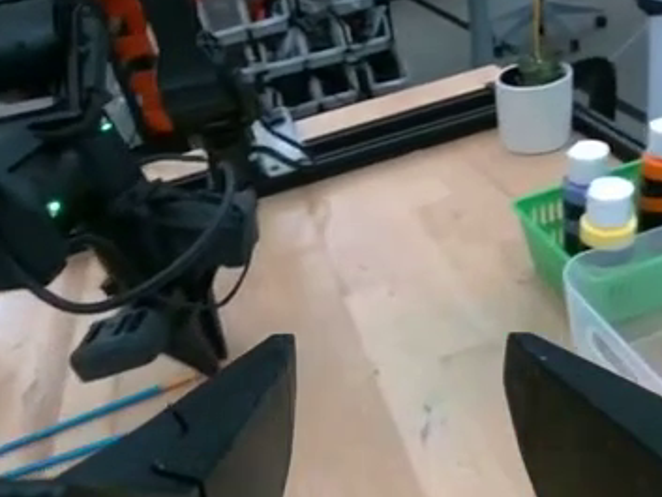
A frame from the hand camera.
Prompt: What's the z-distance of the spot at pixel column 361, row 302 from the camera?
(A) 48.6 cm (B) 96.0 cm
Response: (A) 48.6 cm

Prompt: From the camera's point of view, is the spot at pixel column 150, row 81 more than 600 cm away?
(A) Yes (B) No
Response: (B) No

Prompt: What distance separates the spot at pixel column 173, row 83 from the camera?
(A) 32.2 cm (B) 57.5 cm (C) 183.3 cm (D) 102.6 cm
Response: (B) 57.5 cm

